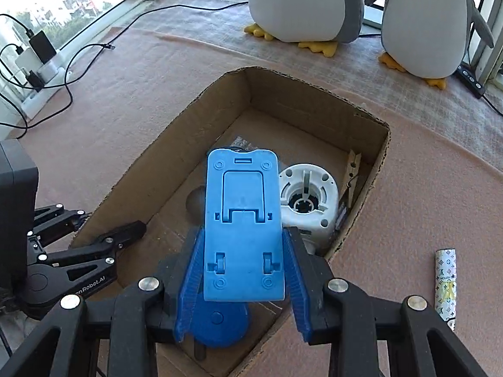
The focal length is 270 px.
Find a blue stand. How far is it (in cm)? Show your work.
Pixel: (242, 219)
Edge pixels: (205, 225), (281, 224)
Size in pixels = √((281 − 205)² + (225 − 224)²) = 76 px
Actual size ≈ 3.4 cm
Distance = focal length × actual size / size in pixels = 270 × 3.4 / 76 = 12.1 cm
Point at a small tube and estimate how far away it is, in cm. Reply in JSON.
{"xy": [445, 278], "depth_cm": 17.0}
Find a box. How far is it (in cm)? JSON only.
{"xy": [365, 141], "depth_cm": 22.5}
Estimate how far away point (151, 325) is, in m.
0.06
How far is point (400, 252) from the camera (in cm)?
20.1
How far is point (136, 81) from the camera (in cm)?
38.5
